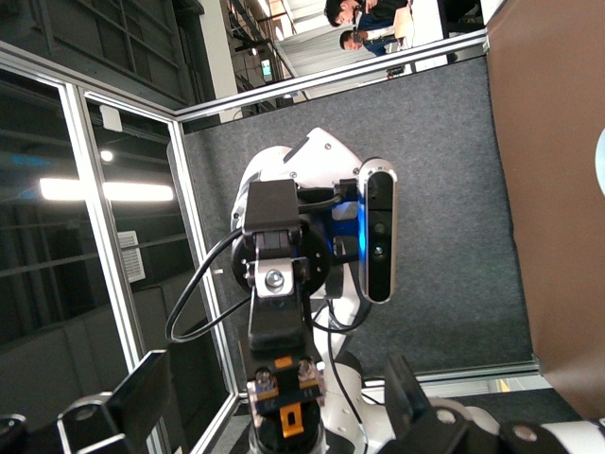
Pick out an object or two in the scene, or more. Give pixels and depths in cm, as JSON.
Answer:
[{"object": "switch", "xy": [287, 402], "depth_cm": 16.1}]

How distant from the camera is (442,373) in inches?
53.34

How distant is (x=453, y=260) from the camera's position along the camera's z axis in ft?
4.581

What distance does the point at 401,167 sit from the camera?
4.613ft

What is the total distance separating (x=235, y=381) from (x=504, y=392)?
1039 mm

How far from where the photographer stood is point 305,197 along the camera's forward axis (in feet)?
0.816

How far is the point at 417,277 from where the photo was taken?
143.8cm

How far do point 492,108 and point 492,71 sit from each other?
12.5 centimetres

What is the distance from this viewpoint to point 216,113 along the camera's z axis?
5.178 ft

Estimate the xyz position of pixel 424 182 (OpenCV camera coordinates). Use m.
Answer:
(0.457, -0.178, 1.391)

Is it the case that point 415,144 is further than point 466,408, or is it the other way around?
point 415,144

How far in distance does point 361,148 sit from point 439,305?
0.685 meters

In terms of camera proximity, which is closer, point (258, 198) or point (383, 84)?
point (258, 198)

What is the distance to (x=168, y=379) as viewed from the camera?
0.149 m

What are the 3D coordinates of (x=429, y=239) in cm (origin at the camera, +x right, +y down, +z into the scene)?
(48.2, 4.2, 141.1)

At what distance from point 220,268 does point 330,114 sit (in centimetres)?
78.0

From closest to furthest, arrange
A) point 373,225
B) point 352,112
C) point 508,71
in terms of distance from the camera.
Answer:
point 373,225 < point 508,71 < point 352,112

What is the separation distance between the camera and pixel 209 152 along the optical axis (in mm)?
1575
